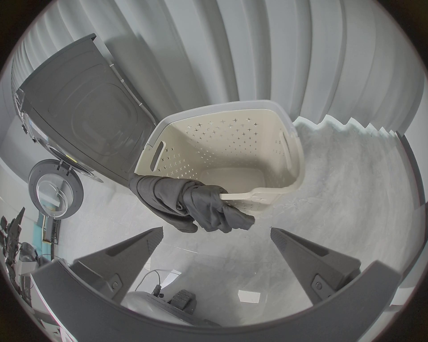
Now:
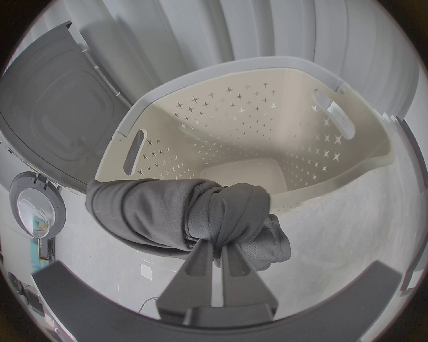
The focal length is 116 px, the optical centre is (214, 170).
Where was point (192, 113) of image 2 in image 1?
[197, 133]
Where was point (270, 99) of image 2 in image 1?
[253, 129]
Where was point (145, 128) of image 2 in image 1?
[165, 140]
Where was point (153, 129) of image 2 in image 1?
[169, 141]
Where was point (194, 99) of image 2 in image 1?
[199, 125]
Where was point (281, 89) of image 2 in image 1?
[259, 122]
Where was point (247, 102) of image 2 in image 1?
[236, 130]
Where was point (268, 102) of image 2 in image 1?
[252, 131]
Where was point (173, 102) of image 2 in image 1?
[185, 125]
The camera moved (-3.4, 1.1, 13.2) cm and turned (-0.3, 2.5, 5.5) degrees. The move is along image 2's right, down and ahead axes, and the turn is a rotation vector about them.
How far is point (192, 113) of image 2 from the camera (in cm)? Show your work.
Same point in image 1: (197, 133)
Lens distortion: too large to triangulate
Estimated depth ≈ 26.6 cm
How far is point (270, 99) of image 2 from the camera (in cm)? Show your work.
Same point in image 1: (253, 129)
Lens distortion: too large to triangulate
Estimated depth ≈ 21.5 cm
